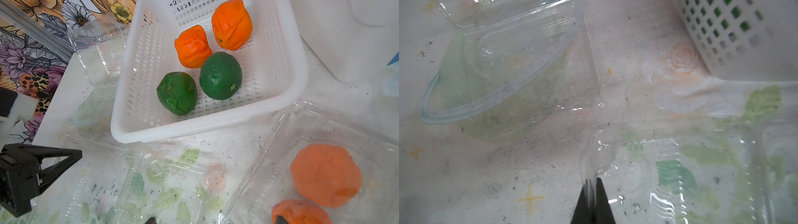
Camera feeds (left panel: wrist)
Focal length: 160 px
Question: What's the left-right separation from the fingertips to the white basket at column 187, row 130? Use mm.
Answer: Estimate: 33 mm left.

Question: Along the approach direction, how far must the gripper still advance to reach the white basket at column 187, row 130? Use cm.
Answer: That'd be 10.9 cm.

